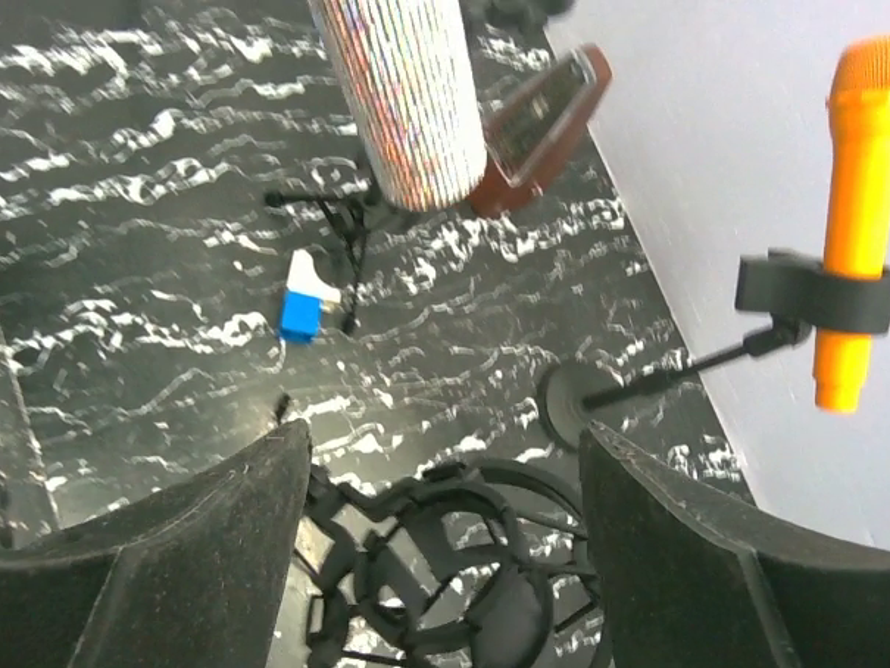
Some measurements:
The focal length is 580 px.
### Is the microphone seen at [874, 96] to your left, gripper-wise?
No

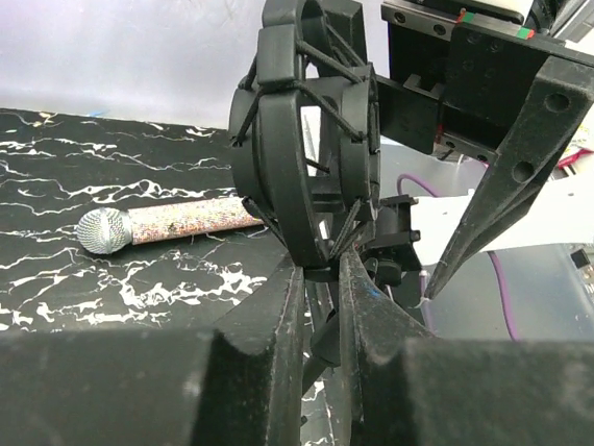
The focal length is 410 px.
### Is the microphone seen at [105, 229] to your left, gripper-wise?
Yes

